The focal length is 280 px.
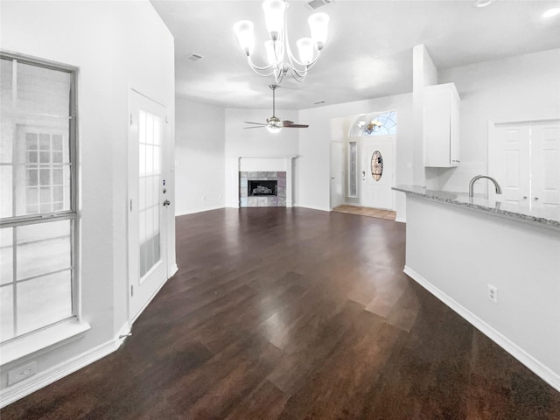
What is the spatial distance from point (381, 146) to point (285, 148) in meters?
2.90

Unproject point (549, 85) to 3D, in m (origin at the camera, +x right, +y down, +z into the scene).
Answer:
(3.87, -1.79, 4.00)

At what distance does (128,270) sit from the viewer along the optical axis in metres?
2.21

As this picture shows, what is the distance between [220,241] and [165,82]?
269 centimetres

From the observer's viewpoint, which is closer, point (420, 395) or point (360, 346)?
point (420, 395)

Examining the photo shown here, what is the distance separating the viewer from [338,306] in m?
2.60

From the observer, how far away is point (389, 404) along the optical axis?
59.3 inches

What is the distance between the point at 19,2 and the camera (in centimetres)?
146

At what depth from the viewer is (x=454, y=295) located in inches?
101

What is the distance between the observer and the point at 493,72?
14.3 ft

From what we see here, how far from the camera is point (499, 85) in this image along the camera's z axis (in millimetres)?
4324

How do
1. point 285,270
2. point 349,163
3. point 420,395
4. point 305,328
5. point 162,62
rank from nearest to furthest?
point 420,395 < point 305,328 < point 162,62 < point 285,270 < point 349,163

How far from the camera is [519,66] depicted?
4.16 metres

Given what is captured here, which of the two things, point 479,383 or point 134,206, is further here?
point 134,206

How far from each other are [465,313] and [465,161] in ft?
10.5

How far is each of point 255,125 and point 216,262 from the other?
569 centimetres

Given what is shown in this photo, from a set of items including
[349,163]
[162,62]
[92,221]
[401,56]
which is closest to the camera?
[92,221]

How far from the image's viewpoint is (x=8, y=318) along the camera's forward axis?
157 cm

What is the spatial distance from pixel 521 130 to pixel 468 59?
1.35 m

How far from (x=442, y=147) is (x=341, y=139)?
526 cm

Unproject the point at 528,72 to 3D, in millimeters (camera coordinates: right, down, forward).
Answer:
(3675, -2042, 4121)

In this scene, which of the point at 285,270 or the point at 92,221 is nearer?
the point at 92,221

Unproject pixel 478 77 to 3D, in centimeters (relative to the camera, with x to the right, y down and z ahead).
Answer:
(318, -213, 446)
